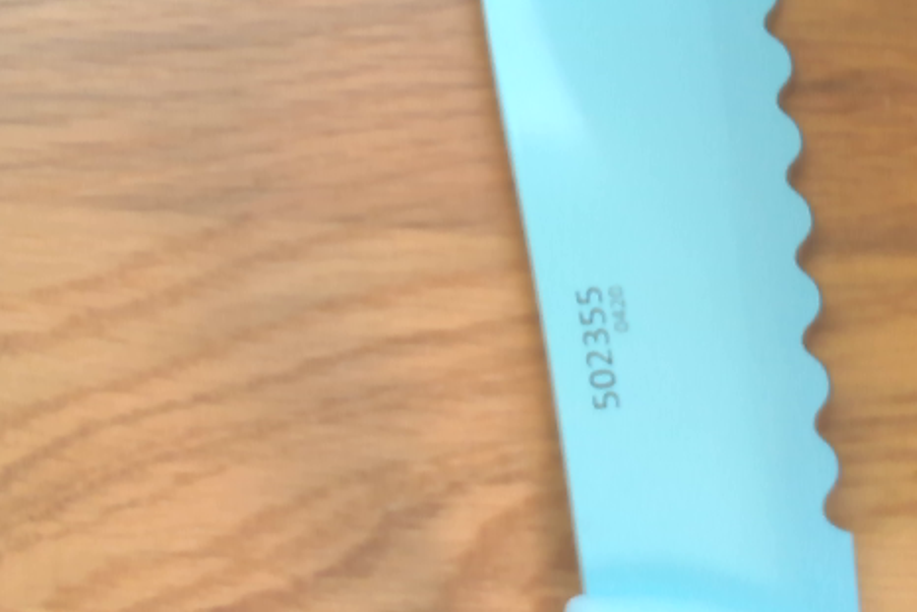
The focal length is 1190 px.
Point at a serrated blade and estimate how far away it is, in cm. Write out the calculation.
Location: (654, 168)
Endpoints: (532, 260), (809, 223)
Span in the image = sqrt((809 - 532)^2 + (260 - 223)^2) = 279 px
True span: about 3.4 cm
Distance from the camera = focal length * true span / span in the image = 1190 * 3.4 / 279 = 14.5 cm
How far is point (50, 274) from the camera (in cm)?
14.6
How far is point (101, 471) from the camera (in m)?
0.143
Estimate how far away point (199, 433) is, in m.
0.144
